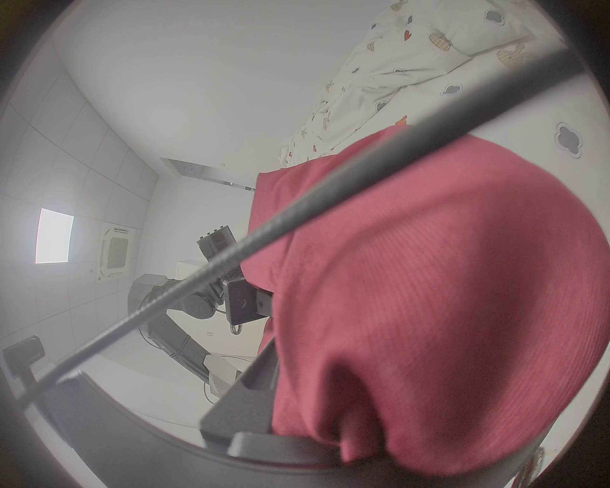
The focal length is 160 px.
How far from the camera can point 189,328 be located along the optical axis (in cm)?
238.1

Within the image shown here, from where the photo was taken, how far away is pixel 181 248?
8.664 ft

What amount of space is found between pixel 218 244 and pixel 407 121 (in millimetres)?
449

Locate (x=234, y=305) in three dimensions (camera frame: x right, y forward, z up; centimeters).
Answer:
(-7.8, 16.9, -6.7)

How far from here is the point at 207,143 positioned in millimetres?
1526

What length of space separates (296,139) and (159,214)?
309.0cm

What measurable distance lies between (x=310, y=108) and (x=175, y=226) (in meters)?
3.058

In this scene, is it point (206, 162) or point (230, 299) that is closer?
point (230, 299)

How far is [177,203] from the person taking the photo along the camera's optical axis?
2706 millimetres

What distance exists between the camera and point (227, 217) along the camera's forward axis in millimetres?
3223

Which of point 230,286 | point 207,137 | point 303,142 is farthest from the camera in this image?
point 207,137

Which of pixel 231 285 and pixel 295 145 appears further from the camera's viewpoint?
pixel 295 145

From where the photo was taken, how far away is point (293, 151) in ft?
3.784

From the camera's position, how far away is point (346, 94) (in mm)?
411

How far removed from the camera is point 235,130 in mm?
1283

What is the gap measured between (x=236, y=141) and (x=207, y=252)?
1.748 m

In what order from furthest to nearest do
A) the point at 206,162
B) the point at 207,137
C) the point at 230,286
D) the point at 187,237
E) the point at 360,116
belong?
the point at 187,237, the point at 206,162, the point at 207,137, the point at 360,116, the point at 230,286

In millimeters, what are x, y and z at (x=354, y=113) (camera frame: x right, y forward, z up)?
(166, 454, 444)

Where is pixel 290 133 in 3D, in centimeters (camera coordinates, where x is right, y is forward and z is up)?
(-12.2, 127.3, 97.5)

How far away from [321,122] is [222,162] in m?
1.812

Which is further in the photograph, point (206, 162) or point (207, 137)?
point (206, 162)

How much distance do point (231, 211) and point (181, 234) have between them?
110.4 cm

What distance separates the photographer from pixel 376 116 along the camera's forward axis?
0.387 m
